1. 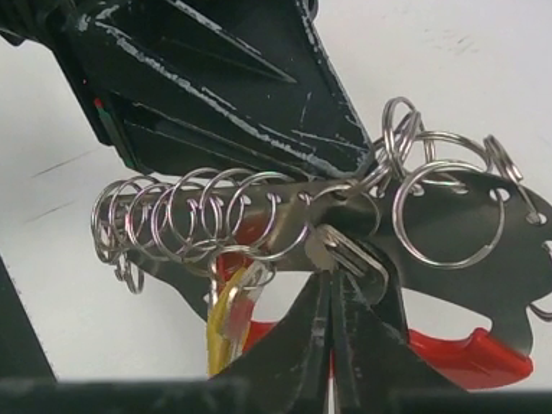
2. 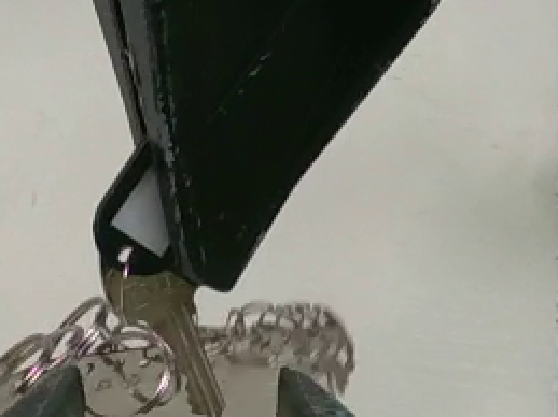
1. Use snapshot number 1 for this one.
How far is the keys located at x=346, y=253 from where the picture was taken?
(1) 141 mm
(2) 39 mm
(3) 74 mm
1
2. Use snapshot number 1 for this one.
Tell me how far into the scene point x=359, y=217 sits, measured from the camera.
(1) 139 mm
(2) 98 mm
1
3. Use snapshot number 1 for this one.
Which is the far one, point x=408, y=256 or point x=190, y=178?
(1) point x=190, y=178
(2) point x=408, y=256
1
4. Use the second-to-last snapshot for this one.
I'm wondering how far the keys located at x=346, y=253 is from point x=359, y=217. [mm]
10 mm
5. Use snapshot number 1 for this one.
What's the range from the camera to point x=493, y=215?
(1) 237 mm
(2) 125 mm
2
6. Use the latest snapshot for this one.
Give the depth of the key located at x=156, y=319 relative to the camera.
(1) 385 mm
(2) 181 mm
2
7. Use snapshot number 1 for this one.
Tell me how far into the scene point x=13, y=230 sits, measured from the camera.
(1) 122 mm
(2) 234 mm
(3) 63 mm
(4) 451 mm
4
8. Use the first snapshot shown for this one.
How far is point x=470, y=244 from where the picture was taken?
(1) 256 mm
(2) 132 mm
2
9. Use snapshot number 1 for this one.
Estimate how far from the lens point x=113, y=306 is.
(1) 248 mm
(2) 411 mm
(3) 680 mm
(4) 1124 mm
2
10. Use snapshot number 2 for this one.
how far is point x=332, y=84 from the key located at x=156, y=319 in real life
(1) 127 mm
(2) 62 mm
2
